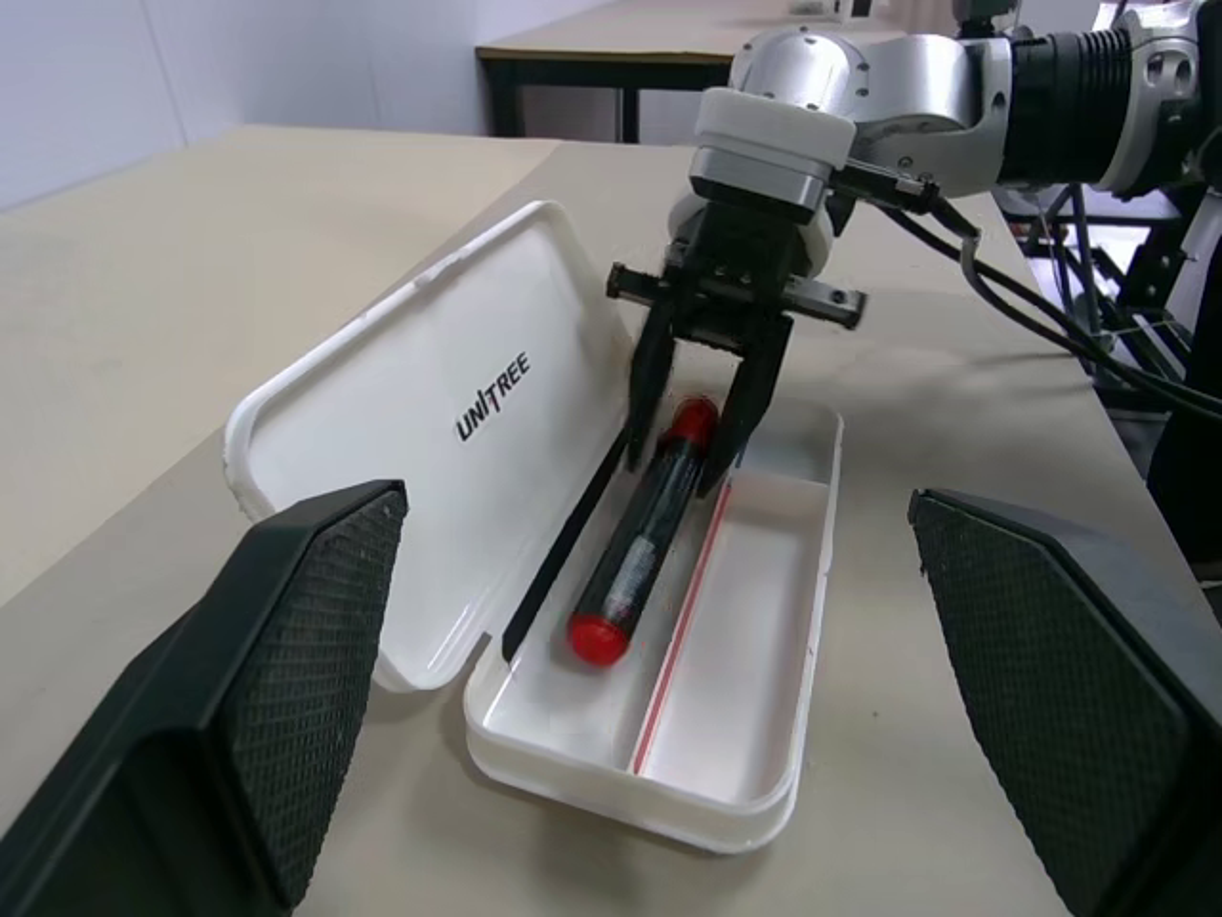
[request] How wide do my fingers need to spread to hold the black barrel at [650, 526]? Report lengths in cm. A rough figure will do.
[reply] Probably around 2 cm.
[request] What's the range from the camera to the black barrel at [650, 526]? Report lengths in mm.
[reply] It's 249 mm away.
